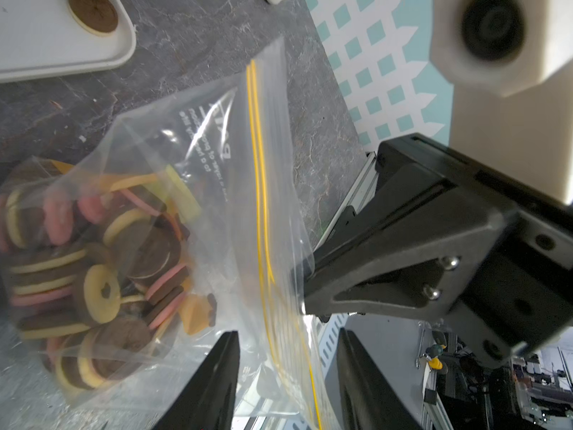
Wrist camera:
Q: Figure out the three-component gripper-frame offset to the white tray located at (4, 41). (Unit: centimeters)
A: 18 cm to the left; 11 cm up; 12 cm forward.
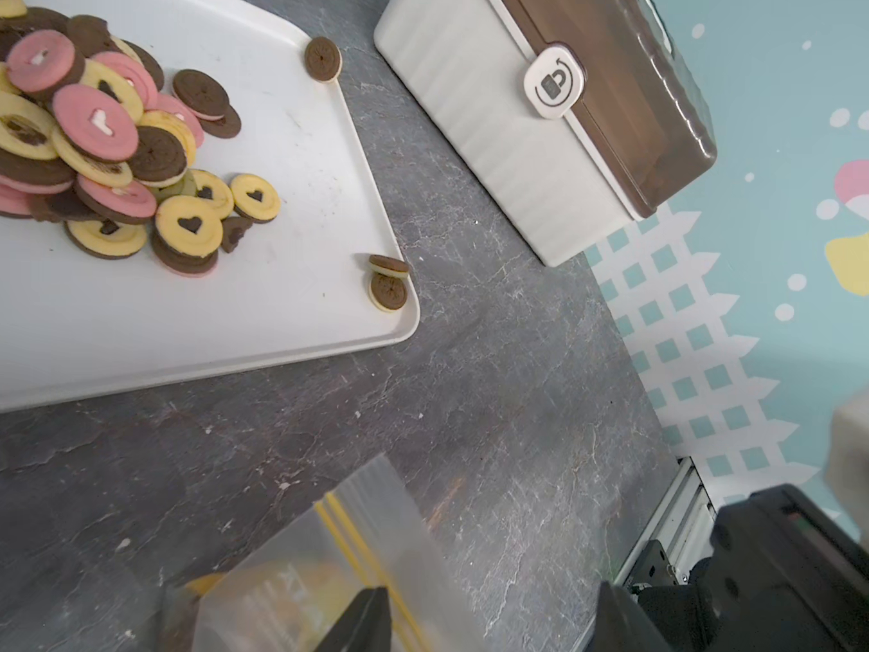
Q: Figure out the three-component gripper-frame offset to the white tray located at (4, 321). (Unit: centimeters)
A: 21 cm to the left; 2 cm up; 11 cm forward.
